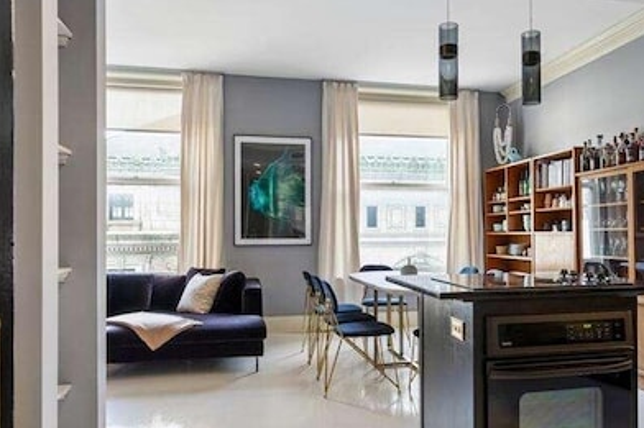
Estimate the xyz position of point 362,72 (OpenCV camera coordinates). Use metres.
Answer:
(0.46, -1.56, 6.28)

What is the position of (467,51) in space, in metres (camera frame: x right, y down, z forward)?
(1.45, -1.60, 5.51)

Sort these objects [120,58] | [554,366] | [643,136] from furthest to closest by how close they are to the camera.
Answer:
1. [120,58]
2. [643,136]
3. [554,366]

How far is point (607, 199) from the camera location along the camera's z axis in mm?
4420

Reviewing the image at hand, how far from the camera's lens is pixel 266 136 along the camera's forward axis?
6558mm

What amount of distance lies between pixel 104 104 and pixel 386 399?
261 cm

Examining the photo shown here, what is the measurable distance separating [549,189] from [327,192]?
2.48 metres

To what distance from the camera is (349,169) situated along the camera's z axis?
6.58m

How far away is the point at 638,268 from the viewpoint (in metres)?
4.01

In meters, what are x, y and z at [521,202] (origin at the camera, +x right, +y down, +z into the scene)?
(2.21, -0.13, 6.00)

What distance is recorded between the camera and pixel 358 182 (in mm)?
6620

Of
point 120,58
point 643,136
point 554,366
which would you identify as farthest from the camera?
point 120,58

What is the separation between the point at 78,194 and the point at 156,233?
4146 millimetres

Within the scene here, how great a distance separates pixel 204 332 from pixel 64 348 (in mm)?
2248

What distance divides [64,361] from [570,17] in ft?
14.5

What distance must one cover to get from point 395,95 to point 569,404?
17.0ft

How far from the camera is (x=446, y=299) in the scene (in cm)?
213

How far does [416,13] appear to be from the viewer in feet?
15.1

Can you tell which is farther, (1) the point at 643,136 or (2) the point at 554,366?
(1) the point at 643,136

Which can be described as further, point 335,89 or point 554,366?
point 335,89

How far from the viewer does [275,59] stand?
5.93 metres

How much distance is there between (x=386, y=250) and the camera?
687 centimetres

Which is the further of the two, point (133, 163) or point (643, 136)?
point (133, 163)
